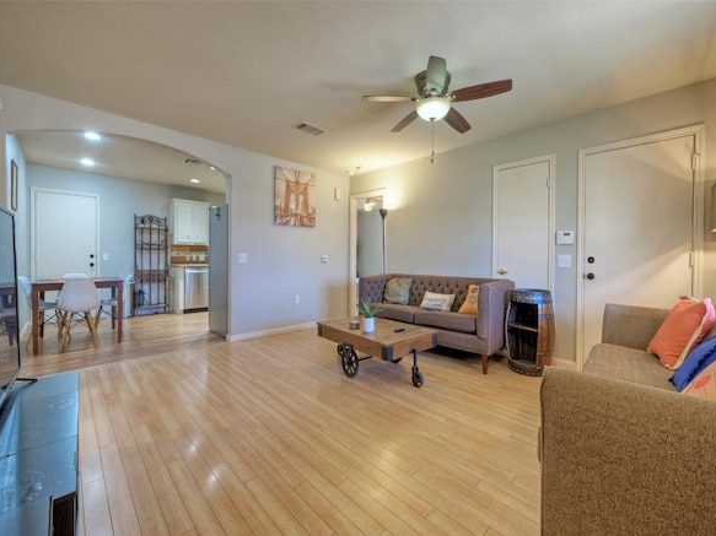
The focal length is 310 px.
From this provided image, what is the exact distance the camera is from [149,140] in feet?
11.9

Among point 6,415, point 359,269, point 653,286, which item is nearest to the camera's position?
point 6,415

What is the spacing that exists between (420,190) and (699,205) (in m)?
2.92

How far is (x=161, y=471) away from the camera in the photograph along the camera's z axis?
1.71 m

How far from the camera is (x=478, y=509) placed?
1.40 meters

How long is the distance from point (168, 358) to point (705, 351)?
14.2 feet

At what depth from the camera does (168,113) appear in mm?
3321

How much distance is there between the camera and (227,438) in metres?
2.00

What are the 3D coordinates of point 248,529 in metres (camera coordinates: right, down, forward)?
(-0.46, 1.10, 1.33)

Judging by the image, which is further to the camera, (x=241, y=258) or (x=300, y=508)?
(x=241, y=258)

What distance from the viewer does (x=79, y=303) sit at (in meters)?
3.94

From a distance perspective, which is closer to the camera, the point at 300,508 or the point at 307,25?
the point at 300,508

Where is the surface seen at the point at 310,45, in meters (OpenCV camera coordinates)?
(-0.33, -1.56, 2.20)

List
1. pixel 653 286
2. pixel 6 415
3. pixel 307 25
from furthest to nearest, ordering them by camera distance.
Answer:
1. pixel 653 286
2. pixel 307 25
3. pixel 6 415

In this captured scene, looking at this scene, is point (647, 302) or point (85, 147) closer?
point (647, 302)

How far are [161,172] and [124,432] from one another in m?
4.99

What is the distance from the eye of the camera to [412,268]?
4.74 metres

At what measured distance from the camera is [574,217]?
3156 millimetres

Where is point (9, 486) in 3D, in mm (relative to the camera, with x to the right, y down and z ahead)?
(-994, 625, 934)

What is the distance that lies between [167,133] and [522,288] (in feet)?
14.7

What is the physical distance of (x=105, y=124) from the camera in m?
3.31

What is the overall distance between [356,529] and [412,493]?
327 mm

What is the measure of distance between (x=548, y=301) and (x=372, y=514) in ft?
8.19
